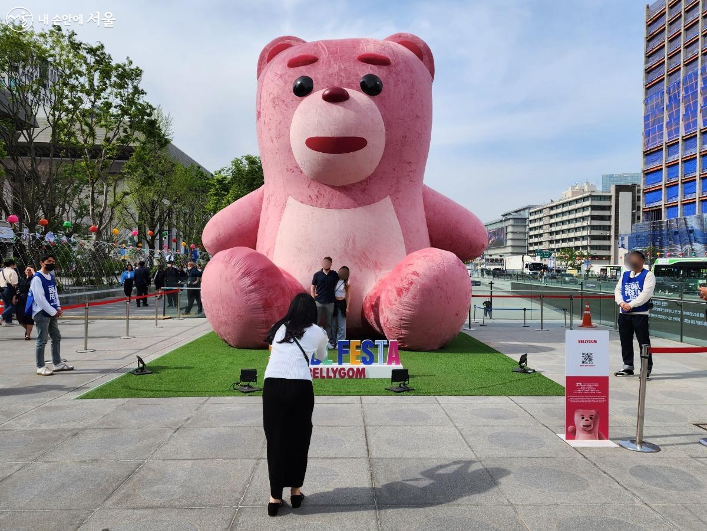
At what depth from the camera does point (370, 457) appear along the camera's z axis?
11.8 ft

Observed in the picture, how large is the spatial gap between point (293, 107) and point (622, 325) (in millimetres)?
5569

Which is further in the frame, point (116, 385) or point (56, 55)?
point (56, 55)

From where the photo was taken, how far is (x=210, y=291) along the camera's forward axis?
709 centimetres

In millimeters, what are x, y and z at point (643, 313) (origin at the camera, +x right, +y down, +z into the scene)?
(3723, 616, 6355)

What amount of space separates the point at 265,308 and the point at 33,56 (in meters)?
15.7

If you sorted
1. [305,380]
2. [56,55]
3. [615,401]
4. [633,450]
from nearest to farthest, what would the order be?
[305,380]
[633,450]
[615,401]
[56,55]

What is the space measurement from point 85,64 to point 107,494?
1942cm

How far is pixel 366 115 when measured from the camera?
716cm

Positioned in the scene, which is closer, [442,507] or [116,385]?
[442,507]

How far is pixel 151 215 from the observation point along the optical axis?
2969cm

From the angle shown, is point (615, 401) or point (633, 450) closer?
point (633, 450)

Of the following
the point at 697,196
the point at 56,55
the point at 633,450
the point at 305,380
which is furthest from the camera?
the point at 697,196

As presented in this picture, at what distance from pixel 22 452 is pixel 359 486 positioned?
256 centimetres

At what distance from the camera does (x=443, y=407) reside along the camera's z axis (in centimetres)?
486

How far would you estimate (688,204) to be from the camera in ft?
183

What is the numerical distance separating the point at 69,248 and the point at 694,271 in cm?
3236

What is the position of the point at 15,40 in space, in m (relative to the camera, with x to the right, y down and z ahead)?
(-10.94, -7.27, 16.02)

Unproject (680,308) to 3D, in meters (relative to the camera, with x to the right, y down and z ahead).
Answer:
(6.57, 0.86, 9.94)

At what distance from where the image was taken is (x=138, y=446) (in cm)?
381

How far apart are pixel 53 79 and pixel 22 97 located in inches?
75.9

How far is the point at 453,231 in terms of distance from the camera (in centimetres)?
895

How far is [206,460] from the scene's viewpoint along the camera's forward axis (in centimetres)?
354
